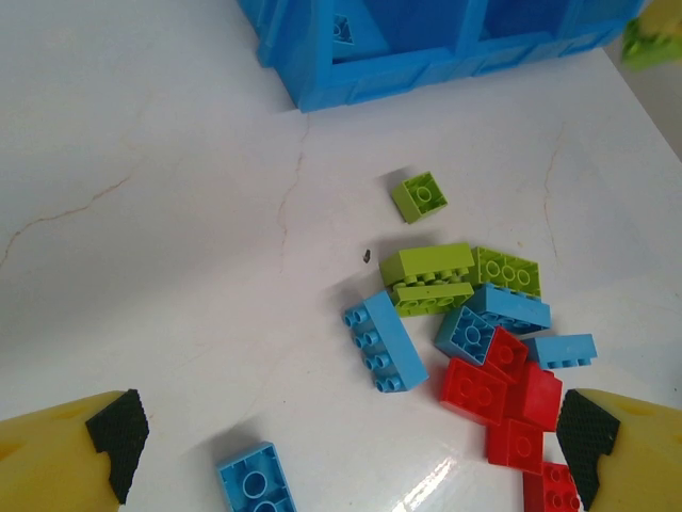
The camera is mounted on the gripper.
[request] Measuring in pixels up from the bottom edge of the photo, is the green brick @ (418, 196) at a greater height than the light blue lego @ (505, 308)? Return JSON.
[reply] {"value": "yes"}
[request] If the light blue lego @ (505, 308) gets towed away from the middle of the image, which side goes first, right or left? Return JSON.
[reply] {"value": "right"}
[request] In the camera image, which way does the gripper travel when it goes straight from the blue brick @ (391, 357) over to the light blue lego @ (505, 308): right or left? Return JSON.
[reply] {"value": "right"}
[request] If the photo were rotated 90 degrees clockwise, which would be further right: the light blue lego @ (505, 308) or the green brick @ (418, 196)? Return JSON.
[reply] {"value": "the green brick"}
